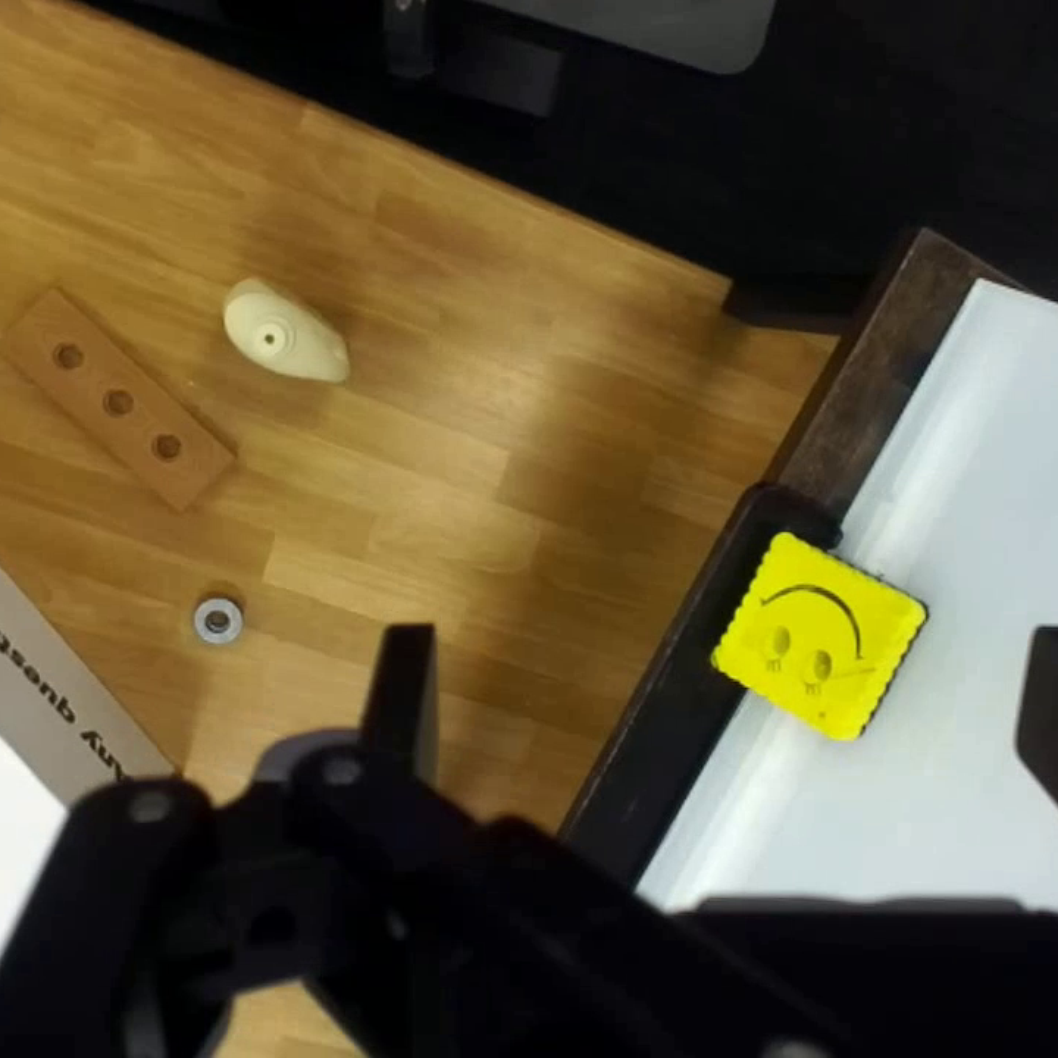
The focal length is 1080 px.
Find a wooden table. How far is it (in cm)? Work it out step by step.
Position in the image: (475, 485)
Endpoints: (31, 596), (251, 83)
Span in pixels = √((251 - 31)² + (596 - 83)²) = 558 px
Actual span ≈ 27.1 cm
Depth = focal length · actual span / span in pixels = 1080 · 27.1 / 558 = 52.5 cm
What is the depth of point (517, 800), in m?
0.61
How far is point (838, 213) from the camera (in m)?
1.27
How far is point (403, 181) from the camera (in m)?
0.51
